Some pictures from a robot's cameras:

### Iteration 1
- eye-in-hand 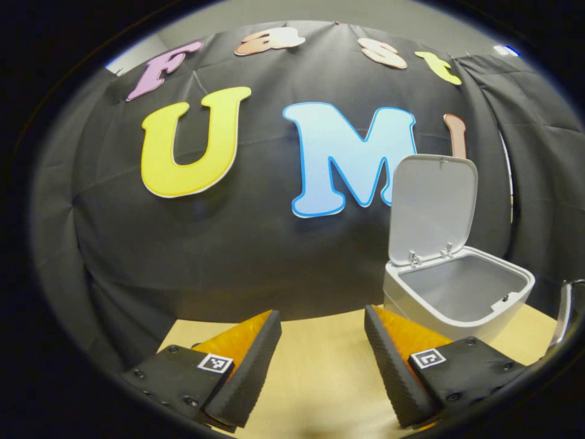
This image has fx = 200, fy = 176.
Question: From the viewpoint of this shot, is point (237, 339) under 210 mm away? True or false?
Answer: true

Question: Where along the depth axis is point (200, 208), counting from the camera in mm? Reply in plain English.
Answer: The depth is 428 mm.

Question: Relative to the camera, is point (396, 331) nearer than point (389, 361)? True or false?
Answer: false

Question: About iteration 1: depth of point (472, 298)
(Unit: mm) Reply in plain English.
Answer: Estimated at 245 mm.

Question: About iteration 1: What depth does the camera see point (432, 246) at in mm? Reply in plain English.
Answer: Estimated at 296 mm.


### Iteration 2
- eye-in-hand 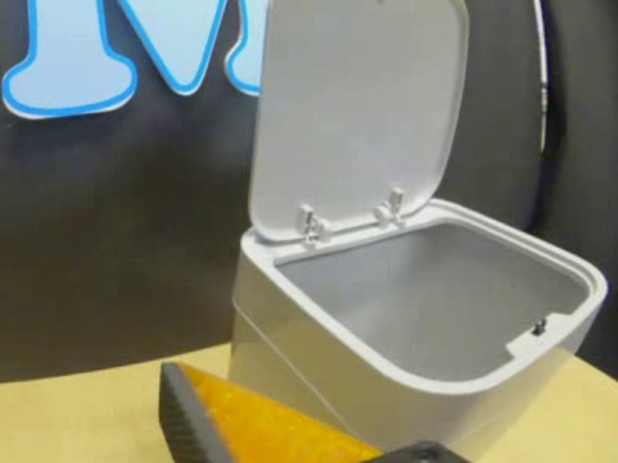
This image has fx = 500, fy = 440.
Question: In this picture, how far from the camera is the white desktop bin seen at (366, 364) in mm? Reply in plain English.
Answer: Depth: 230 mm.

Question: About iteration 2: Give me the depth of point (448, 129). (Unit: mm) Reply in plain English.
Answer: It's roughly 445 mm from the lens.

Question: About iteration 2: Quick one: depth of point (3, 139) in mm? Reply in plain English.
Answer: Estimated at 353 mm.

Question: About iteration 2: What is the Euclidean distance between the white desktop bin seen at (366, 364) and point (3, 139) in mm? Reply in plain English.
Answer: roughly 356 mm

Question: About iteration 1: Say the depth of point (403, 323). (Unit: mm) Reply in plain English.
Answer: I'd say 91 mm.

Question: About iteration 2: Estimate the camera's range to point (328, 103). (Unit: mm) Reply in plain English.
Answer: The depth is 336 mm.

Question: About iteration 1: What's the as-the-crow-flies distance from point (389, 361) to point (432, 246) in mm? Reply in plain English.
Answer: My estimate is 323 mm.

